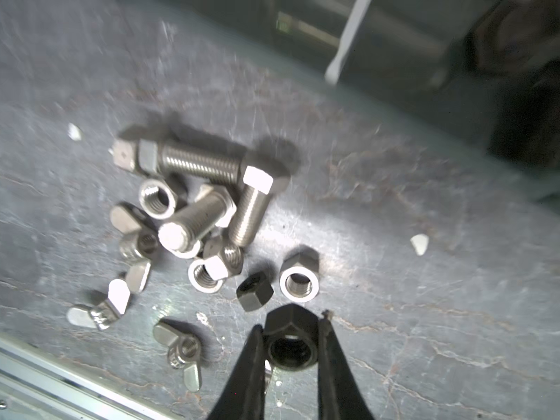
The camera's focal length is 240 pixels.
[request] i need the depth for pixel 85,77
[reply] ~0.142 m.
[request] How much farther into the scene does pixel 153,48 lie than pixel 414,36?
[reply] ~0.027 m.
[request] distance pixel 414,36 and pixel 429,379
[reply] ~0.197 m.
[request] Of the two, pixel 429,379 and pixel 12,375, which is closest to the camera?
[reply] Pixel 429,379.
